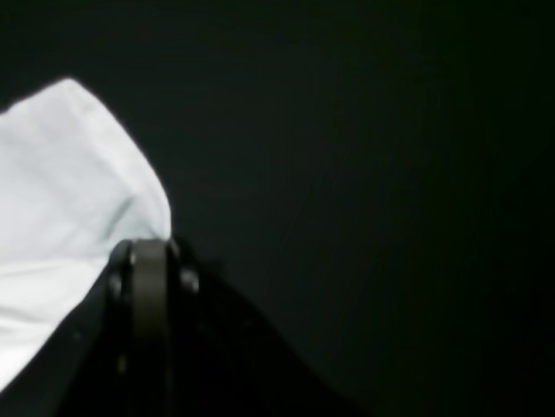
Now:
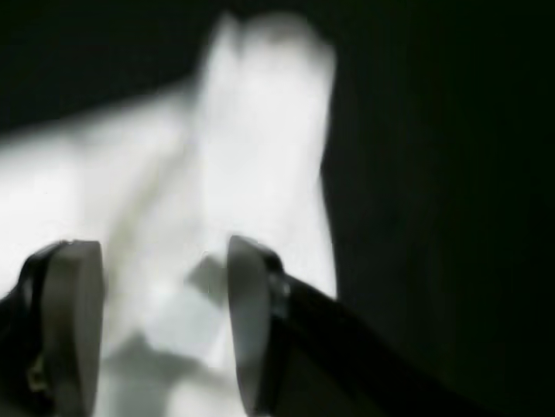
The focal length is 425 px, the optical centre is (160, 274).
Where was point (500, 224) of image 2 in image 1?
out of view
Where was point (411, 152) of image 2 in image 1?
out of view
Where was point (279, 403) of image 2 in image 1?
on the gripper
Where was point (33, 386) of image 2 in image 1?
on the gripper
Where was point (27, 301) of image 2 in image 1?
on the gripper
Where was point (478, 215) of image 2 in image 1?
out of view
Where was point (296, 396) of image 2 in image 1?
on the gripper
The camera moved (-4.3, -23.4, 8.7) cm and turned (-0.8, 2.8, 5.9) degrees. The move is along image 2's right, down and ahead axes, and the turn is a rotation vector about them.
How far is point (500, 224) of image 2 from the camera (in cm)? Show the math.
Match in image 1: out of view, so can't triangulate
Depth ≈ 19.7 cm
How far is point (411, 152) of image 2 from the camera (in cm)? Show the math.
Match in image 1: out of view, so can't triangulate
Depth ≈ 20.0 cm
